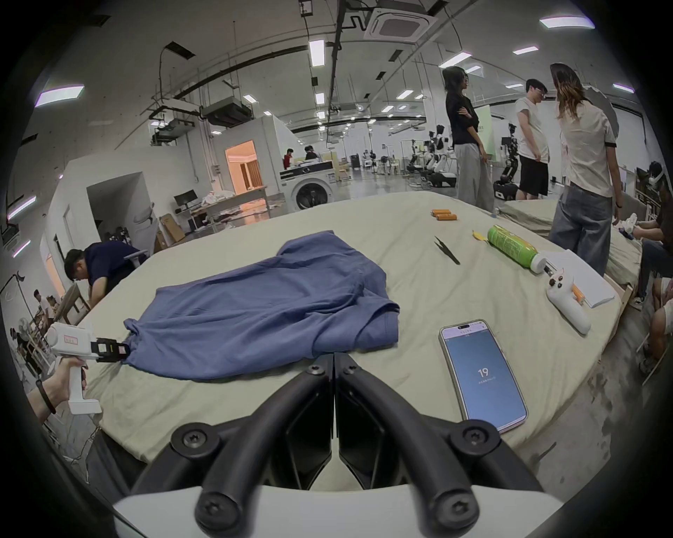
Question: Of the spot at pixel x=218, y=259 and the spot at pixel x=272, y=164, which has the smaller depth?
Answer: the spot at pixel x=218, y=259

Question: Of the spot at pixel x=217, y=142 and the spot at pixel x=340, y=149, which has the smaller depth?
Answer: the spot at pixel x=217, y=142

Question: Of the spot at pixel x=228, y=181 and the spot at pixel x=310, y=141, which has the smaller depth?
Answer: the spot at pixel x=228, y=181

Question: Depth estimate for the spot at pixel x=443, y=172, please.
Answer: around 3.91m

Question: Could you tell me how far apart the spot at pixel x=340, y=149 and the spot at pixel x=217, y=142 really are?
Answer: around 4.67m

